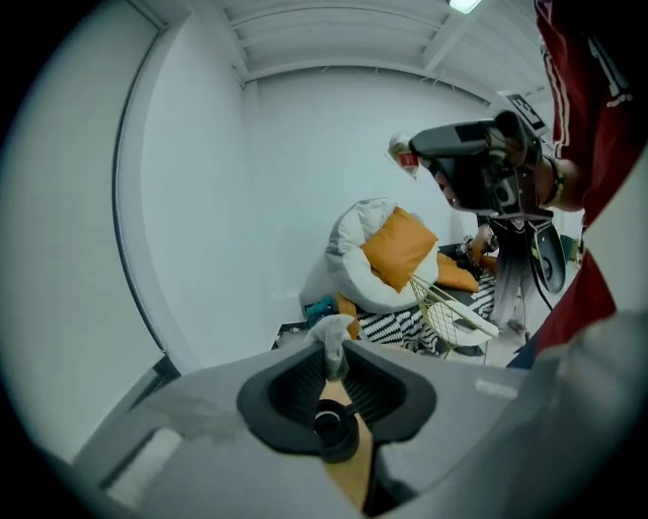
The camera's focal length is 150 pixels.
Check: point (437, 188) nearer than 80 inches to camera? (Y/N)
Y.
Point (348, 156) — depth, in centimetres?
128.3 centimetres.
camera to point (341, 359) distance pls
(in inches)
3.5 inches.
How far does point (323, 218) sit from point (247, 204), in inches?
26.9 inches.
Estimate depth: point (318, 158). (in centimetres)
127.1 centimetres.
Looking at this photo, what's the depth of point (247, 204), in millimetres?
1138 millimetres.
